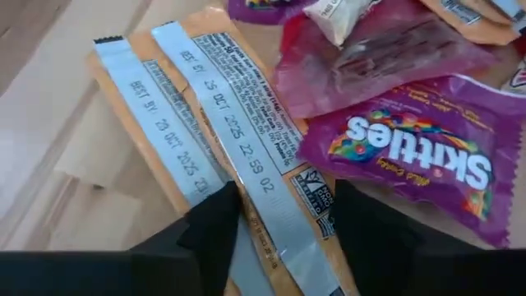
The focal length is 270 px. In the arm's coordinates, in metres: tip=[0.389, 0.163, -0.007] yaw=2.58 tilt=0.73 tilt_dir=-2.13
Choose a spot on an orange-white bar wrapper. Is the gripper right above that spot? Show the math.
Orange-white bar wrapper: at (238, 156)
Spot straight below the gripper: (287, 193)
Offset right in the picture ≈ -0.020 m
Offset up in the picture ≈ 0.012 m
Picture right, in the arm's axes = (cos(yaw), sin(yaw)) = (cos(2.58), sin(2.58)) = (-0.846, 0.533)
Picture up, in the arm's axes = (-sin(yaw), cos(yaw)) = (-0.533, -0.846)
Move = offset right × picture right + offset up × picture up = -0.020 × (-0.846, 0.533) + 0.012 × (-0.533, -0.846) = (0.011, -0.021) m
Target = tip + move = (0.389, 0.163) + (0.011, -0.021) = (0.400, 0.142) m
Distance to move = √(0.011² + (-0.021)²) = 0.024 m
Lined up (within 0.02 m)? 0.024 ≥ 0.02, so no
